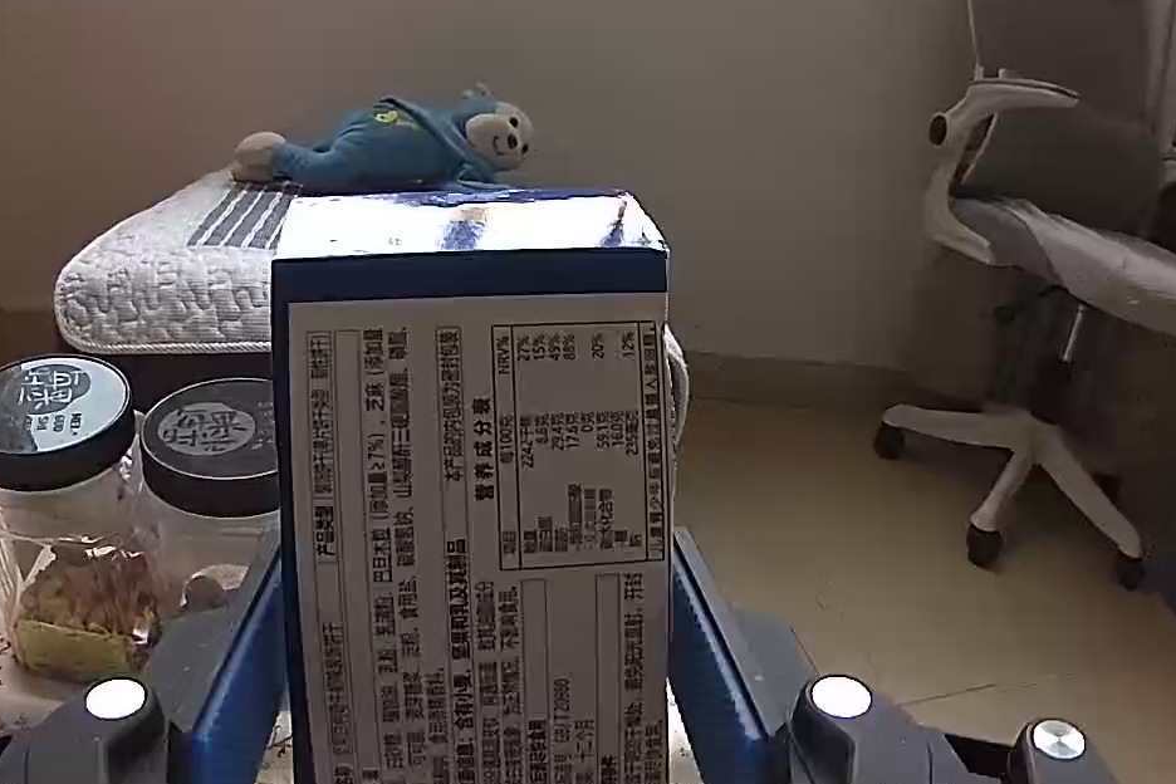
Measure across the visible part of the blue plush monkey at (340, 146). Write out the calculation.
Real span ≈ 36.3 cm
Opposite edges: (237, 152), (531, 135)
Apparent span = √((531 − 237)² + (152 − 135)²) = 294 px
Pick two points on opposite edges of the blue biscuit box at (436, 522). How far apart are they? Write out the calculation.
Real span ≈ 5.4 cm
Opposite edges: (283, 526), (671, 516)
Apparent span = √((671 − 283)² + (526 − 516)²) = 388 px
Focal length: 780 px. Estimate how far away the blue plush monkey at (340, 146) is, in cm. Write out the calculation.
Depth = focal length × real span ÷ apparent span = 780 × 36.3 ÷ 294 = 96.3 cm
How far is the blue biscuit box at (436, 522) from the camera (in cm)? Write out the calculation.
Depth = focal length × real span ÷ apparent span = 780 × 5.4 ÷ 388 = 10.9 cm
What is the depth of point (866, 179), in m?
1.259
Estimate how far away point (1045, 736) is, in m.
0.063
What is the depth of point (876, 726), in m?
0.070
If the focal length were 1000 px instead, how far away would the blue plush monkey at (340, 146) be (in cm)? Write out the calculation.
Depth = focal length × real span ÷ apparent span = 1000 × 36.3 ÷ 294 = 123.5 cm
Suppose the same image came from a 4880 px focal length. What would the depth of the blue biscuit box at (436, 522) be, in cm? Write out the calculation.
Depth = focal length × real span ÷ apparent span = 4880 × 5.4 ÷ 388 = 67.9 cm
